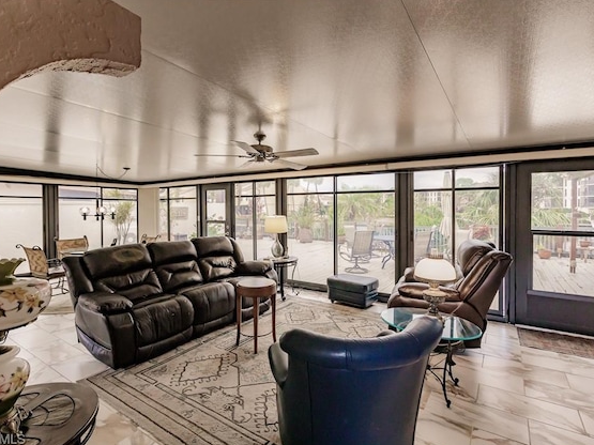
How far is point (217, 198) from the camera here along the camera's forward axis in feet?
26.2

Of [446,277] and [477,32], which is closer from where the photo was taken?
[477,32]

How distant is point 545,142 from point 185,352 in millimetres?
4977

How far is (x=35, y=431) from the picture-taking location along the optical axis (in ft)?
4.27

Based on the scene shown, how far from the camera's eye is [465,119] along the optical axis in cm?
320

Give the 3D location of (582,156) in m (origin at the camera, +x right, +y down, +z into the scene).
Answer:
(3.51, -0.81, 4.15)

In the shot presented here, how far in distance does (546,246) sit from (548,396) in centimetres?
232

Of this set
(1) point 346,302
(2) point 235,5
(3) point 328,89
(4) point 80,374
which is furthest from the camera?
(1) point 346,302

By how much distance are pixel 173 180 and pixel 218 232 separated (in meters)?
1.94

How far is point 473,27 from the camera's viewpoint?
1.65m

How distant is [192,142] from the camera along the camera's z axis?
4.26 meters

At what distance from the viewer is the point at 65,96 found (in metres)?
2.56

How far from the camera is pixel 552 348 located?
3.86 m

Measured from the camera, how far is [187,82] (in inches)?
91.9

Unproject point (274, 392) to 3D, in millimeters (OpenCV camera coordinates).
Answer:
(-196, 1474, 2899)

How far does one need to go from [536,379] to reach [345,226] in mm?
3671

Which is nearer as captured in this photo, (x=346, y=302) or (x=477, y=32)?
(x=477, y=32)

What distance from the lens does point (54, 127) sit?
3.44 metres

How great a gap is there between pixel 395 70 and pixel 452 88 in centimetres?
57

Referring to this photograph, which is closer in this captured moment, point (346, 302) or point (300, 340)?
point (300, 340)

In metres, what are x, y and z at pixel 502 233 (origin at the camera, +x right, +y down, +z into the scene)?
(2.91, 0.16, 4.77)

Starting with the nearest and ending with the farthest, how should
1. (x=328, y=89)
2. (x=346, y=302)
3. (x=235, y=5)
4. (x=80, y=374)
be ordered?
(x=235, y=5) → (x=328, y=89) → (x=80, y=374) → (x=346, y=302)

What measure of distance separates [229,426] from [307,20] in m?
2.65
